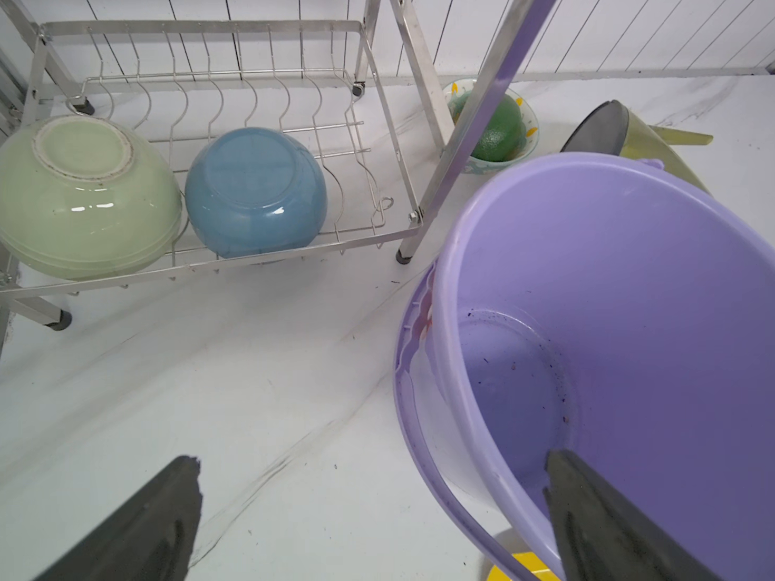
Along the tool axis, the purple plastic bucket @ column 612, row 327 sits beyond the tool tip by 16 cm.
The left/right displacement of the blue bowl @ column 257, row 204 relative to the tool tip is 7 cm left.
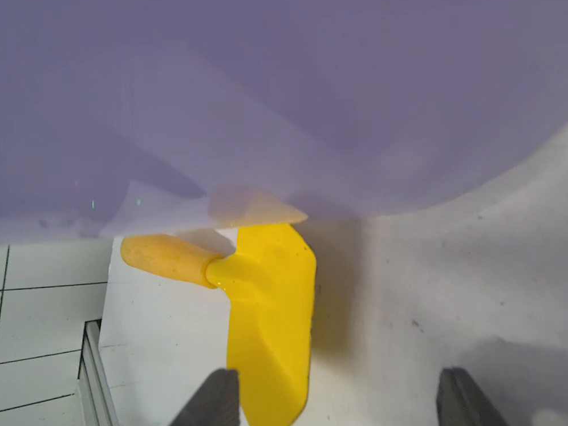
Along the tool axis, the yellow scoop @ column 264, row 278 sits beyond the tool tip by 7 cm.
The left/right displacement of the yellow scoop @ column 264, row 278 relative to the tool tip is 3 cm left.
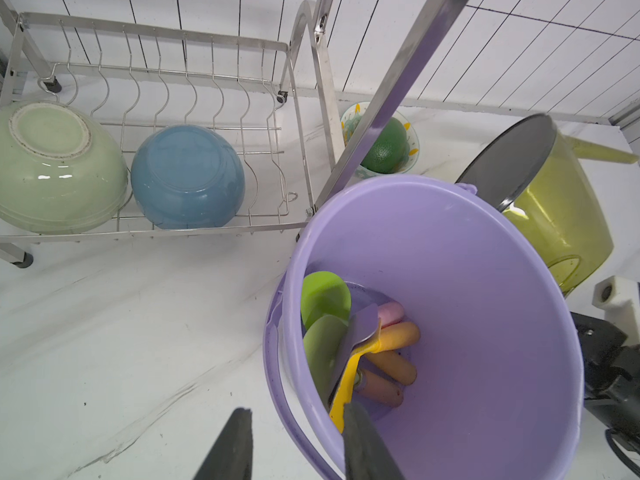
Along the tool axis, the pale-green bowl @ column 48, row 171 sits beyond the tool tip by 16 cm.
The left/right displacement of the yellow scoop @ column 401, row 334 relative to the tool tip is 12 cm right.
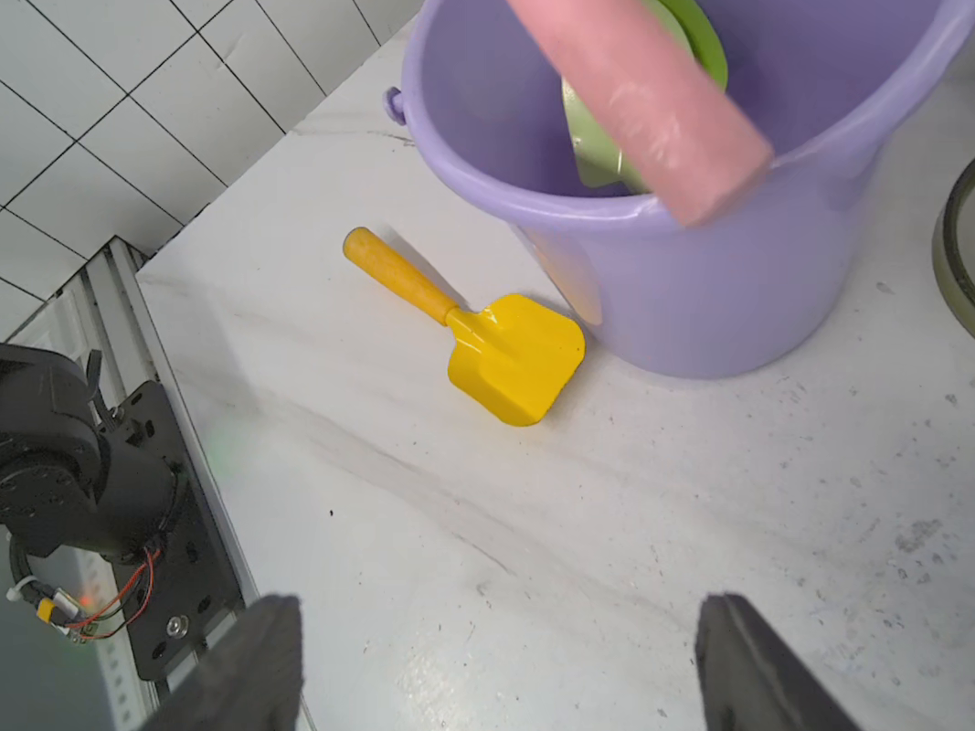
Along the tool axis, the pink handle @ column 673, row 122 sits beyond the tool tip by 10 cm.
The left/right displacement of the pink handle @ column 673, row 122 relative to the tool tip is 4 cm right.
